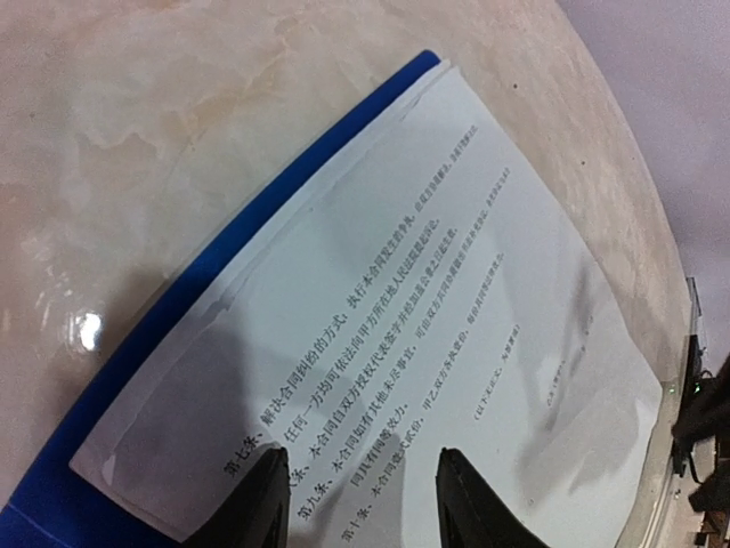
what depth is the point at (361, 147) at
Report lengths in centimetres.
13.4 cm or so.
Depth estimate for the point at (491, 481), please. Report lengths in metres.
The point at (491, 481) sits about 0.139 m away.
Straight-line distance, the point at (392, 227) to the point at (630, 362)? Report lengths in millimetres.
It comes to 240 mm.
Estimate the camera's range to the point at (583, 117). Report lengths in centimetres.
It's about 28.0 cm away.
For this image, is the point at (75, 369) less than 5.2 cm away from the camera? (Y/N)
N
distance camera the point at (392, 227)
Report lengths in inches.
About 5.2 in.
